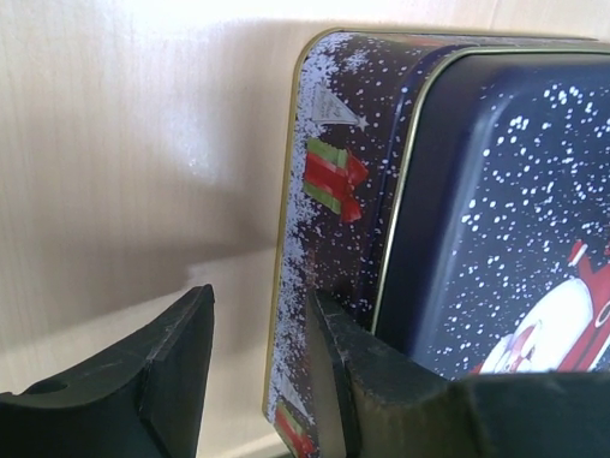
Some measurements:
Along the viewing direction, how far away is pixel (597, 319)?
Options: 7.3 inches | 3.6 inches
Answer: 7.3 inches
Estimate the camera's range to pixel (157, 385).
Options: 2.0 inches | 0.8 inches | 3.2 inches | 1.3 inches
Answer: 3.2 inches
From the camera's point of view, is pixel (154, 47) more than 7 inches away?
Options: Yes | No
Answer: No
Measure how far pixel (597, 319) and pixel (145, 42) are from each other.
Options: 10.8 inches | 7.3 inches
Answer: 7.3 inches
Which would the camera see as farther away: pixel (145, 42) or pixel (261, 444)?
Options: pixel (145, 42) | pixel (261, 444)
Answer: pixel (261, 444)
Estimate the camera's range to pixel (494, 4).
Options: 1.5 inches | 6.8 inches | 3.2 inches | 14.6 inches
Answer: 6.8 inches
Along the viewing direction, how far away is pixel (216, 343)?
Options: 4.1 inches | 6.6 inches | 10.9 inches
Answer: 6.6 inches
